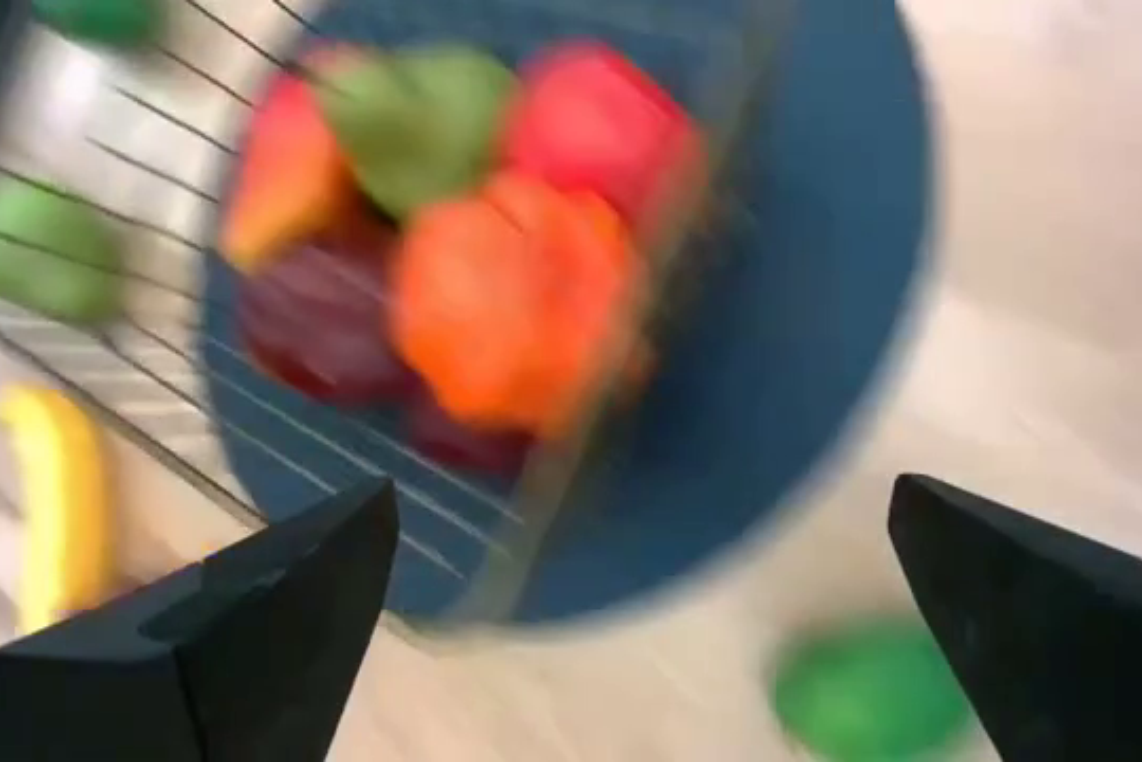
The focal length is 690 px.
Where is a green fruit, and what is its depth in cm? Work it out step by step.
Location: (58, 274)
Opposite edges: (25, 305), (67, 194)
Apparent size = sqrt((67 - 25)**2 + (305 - 194)**2) = 119 px
Real size ~ 6.8 cm
Depth = focal length * real size / apparent size = 690 * 6.8 / 119 = 39.4 cm
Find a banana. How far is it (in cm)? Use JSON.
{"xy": [58, 445], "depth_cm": 37.7}
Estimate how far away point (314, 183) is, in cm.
30.7
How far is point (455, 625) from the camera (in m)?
0.303
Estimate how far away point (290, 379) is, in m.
0.289
